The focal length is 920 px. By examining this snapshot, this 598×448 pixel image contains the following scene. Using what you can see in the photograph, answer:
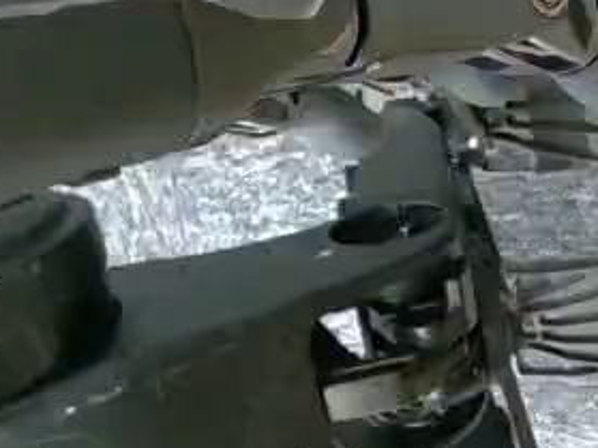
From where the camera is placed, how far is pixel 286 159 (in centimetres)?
87.2

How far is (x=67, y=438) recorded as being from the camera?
0.910 feet

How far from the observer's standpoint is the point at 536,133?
2.308 ft

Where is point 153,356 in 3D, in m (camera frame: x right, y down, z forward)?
(-0.043, 0.041, 0.290)

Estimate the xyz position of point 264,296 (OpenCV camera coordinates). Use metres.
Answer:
(-0.010, 0.025, 0.319)

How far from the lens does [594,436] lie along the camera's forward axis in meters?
0.793

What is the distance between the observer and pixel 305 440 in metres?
0.319

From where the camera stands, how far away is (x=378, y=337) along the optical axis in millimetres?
350

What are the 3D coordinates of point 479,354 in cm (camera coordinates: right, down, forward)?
(7.0, 5.1, 35.2)

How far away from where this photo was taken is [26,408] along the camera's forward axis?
0.274 meters

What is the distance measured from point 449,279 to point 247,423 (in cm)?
9.4

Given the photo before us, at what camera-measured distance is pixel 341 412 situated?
0.326m

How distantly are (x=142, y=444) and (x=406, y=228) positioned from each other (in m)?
0.151

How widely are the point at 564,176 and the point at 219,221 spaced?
366 millimetres

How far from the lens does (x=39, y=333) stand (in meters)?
0.280

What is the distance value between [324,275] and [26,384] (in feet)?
0.342
